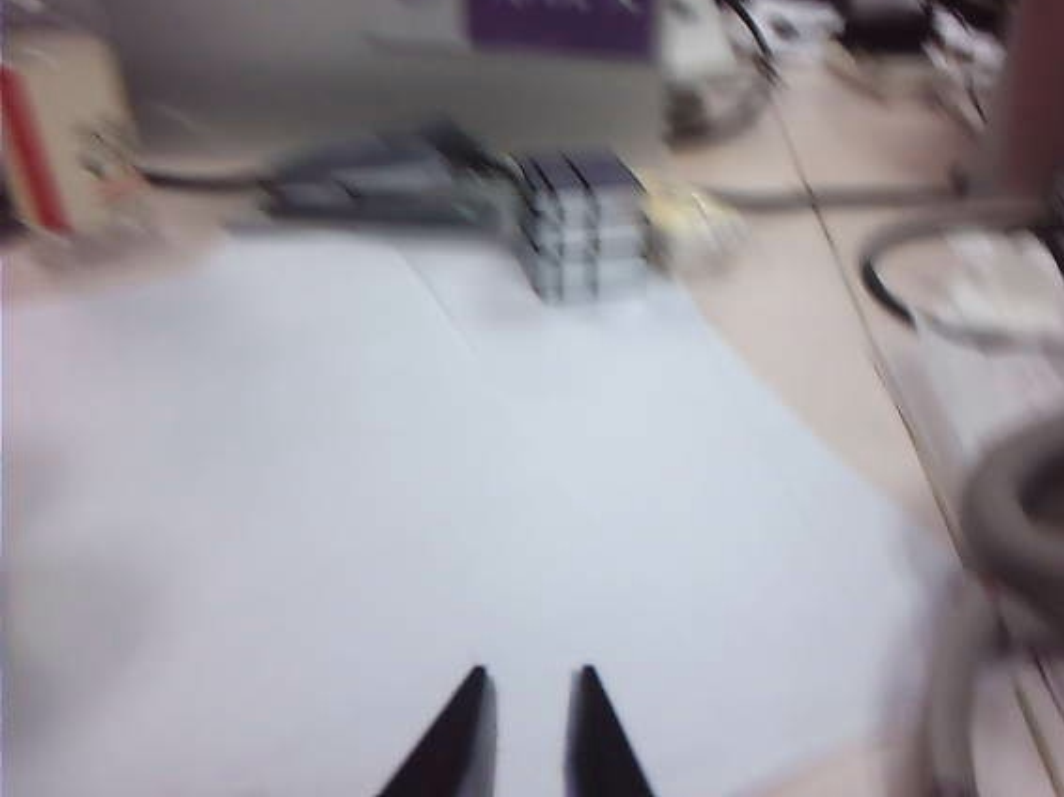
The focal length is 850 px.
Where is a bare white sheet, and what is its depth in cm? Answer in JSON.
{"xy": [376, 515], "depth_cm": 31.2}
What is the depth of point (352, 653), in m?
0.26
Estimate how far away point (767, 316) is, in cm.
45.0
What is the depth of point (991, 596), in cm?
26.1
